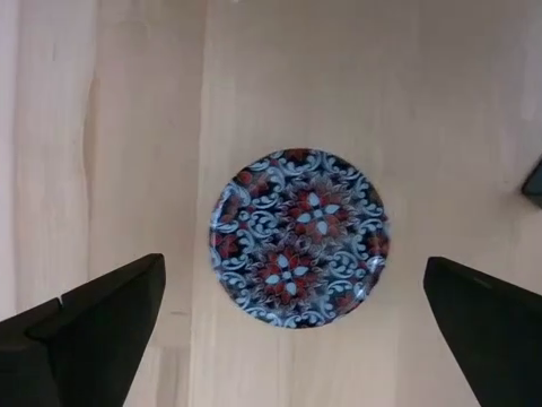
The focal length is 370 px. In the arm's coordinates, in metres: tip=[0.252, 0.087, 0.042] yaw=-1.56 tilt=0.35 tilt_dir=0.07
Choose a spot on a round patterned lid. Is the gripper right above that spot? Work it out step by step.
Round patterned lid: pixel (299, 231)
Going straight down, the gripper lands at: (291, 264)
Gap right in the picture ≈ 0.003 m
Gap up in the picture ≈ 0.011 m
Picture right, in the arm's axes = (cos(yaw), sin(yaw)) = (cos(-1.56), sin(-1.56)) = (0.011, -1.000)
Picture up, in the arm's axes = (-sin(yaw), cos(yaw)) = (1.000, 0.011)
Move = gap right * picture right + gap up * picture up = 0.003 * (0.011, -1.000) + 0.011 * (1.000, 0.011) = (0.011, -0.003) m
Goal = tip + move = (0.252, 0.087) + (0.011, -0.003) = (0.263, 0.084) m
Length of the move = sqrt(0.011^2 + (-0.003)^2) = 0.011 m
Lined up (within 0.02 m)? 0.011 < 0.02, so yes
